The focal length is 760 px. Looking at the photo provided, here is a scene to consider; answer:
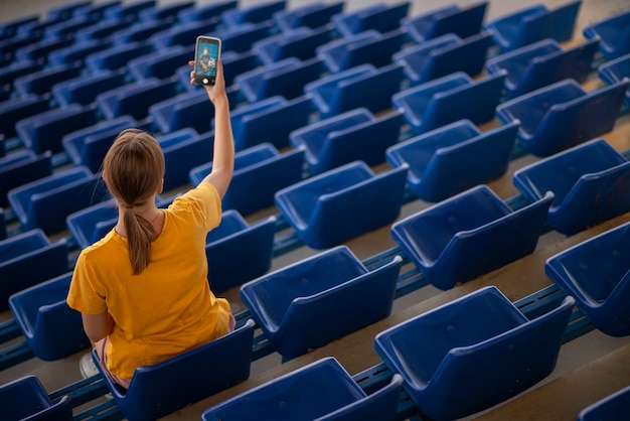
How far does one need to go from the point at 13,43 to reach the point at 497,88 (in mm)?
5297

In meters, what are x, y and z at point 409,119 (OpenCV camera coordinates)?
(0.53, -0.51, 4.30)

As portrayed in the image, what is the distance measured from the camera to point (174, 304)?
2.22 m

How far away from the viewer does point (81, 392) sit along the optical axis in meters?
2.80

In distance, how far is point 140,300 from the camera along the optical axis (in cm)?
214

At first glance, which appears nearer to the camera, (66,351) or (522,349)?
(522,349)

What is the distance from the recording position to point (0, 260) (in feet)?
11.4

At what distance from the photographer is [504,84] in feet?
14.7

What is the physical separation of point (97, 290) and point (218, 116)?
0.64 meters

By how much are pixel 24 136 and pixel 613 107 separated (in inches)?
143

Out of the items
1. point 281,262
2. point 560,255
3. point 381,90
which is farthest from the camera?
point 381,90

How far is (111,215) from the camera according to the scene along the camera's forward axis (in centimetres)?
364

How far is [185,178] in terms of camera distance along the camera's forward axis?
4.19 meters

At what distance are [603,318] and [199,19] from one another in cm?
560

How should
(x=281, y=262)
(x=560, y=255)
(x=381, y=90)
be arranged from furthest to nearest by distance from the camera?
(x=381, y=90) > (x=281, y=262) > (x=560, y=255)

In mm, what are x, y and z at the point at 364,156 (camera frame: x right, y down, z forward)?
(259, -280, 3967)

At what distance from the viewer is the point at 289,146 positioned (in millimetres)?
4566

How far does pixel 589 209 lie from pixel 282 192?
1.34 metres

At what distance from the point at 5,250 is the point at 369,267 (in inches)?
65.4

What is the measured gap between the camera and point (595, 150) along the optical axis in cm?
335

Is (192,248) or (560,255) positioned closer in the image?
(192,248)

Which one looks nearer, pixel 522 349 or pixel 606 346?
pixel 522 349

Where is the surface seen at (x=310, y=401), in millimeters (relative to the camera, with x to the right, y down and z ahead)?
(-14, 586, 2340)
